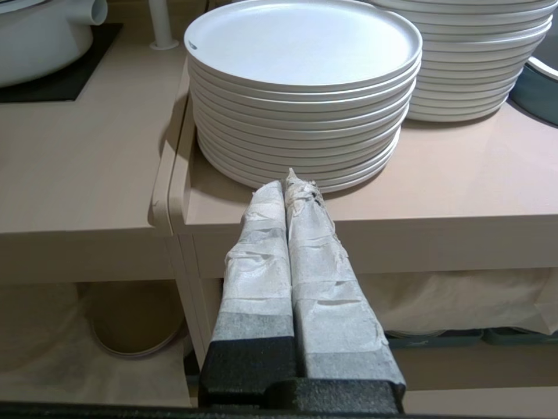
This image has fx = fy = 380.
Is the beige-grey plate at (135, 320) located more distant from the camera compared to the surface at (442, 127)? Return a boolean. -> true
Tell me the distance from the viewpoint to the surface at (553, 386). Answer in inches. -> It's 29.5 inches away.
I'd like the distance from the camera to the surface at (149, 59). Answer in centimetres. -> That's 63.7 centimetres.
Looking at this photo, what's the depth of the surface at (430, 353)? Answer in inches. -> Approximately 30.5 inches.
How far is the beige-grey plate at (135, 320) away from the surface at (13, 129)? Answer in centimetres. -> Approximately 41.1 centimetres.
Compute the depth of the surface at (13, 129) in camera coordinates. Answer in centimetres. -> Roughly 47.8 centimetres from the viewpoint.
